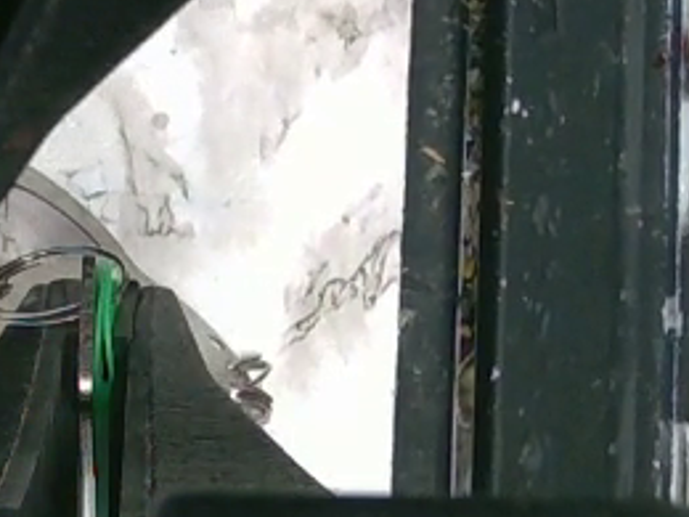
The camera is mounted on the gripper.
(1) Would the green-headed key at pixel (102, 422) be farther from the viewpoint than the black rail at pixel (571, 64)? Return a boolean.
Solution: false
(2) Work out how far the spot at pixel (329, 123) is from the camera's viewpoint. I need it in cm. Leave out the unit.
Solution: 27.2
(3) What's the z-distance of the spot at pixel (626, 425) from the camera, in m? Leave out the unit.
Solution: 0.325
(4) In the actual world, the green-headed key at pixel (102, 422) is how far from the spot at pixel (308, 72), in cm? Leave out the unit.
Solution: 16.7
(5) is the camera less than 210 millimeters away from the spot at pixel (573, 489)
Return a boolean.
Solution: false
